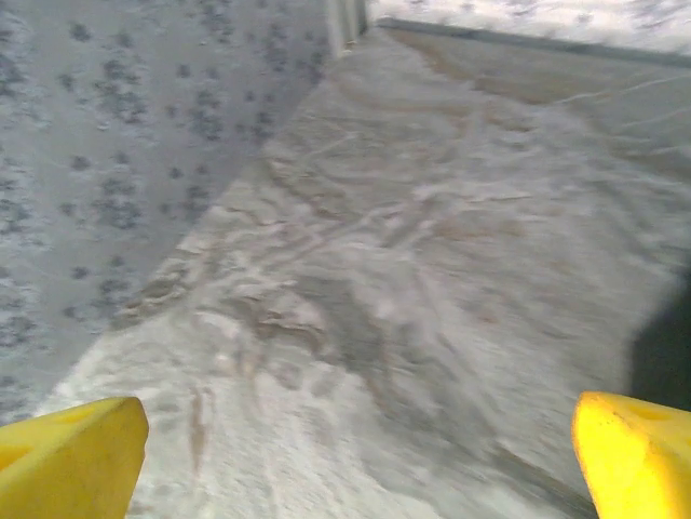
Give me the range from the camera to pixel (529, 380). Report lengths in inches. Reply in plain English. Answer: The camera is 9.6 inches from pixel (529, 380).
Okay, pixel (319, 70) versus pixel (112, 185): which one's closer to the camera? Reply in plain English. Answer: Pixel (112, 185), I think.
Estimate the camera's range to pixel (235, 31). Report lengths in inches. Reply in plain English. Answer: Its depth is about 15.3 inches.
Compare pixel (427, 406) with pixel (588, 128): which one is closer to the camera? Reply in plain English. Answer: That would be pixel (427, 406).
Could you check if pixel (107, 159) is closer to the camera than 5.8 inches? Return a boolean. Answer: false
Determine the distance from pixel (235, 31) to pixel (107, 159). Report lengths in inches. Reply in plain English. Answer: I'd say 6.7 inches.
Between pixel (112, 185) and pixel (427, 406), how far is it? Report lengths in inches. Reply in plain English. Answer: Roughly 11.2 inches.
